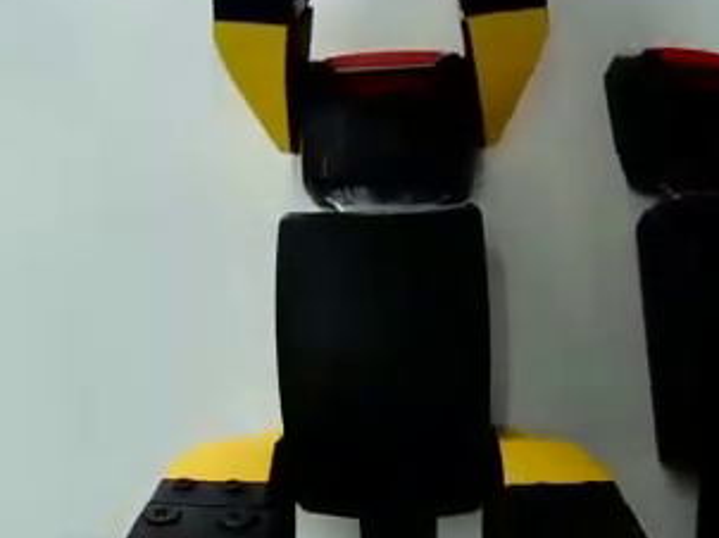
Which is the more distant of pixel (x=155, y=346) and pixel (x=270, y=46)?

pixel (x=155, y=346)

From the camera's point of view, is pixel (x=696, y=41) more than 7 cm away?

yes

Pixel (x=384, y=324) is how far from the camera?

approximately 11.1 cm

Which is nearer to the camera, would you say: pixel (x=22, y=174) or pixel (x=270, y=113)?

pixel (x=270, y=113)

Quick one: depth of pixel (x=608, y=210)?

approximately 14.0 cm

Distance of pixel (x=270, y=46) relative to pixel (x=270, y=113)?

approximately 2.3 cm

